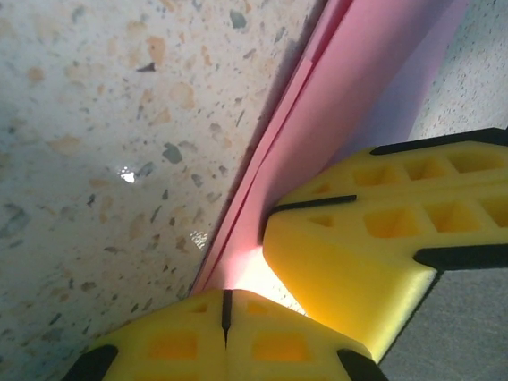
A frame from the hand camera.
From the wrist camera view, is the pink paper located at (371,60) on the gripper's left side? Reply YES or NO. NO
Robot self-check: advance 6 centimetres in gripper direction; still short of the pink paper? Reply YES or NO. NO
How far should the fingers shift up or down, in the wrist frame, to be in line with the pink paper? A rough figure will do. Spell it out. Six centimetres up
